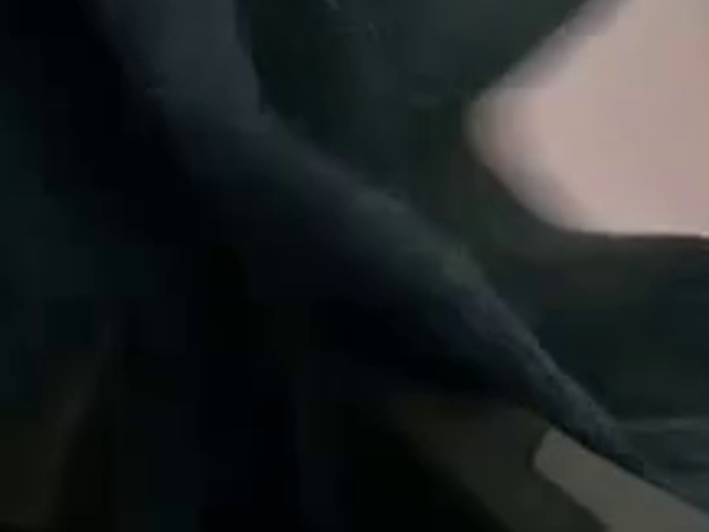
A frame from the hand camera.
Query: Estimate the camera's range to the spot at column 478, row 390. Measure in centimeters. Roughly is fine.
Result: The spot at column 478, row 390 sits about 9 centimeters away.
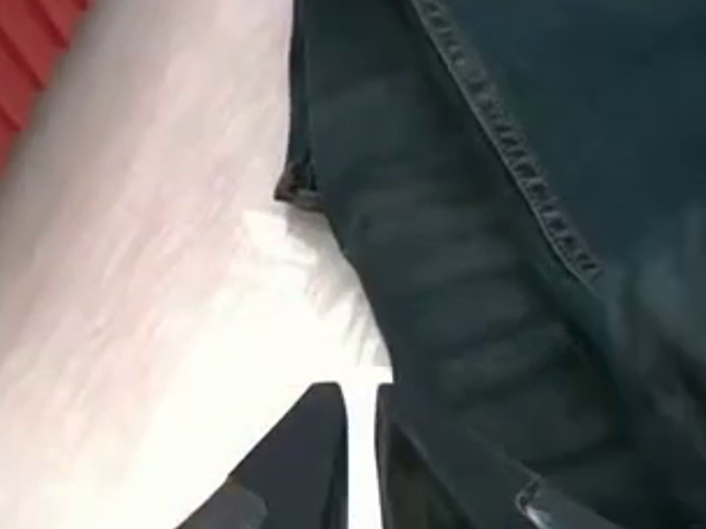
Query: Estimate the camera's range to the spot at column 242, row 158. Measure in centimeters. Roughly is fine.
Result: The spot at column 242, row 158 sits about 40 centimeters away.
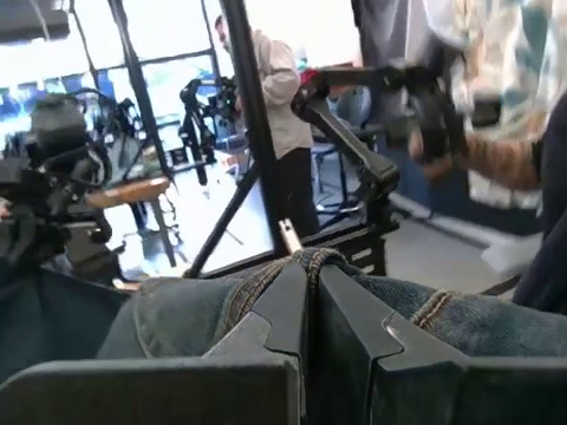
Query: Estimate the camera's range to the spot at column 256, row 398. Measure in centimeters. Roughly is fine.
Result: The spot at column 256, row 398 sits about 4 centimeters away.
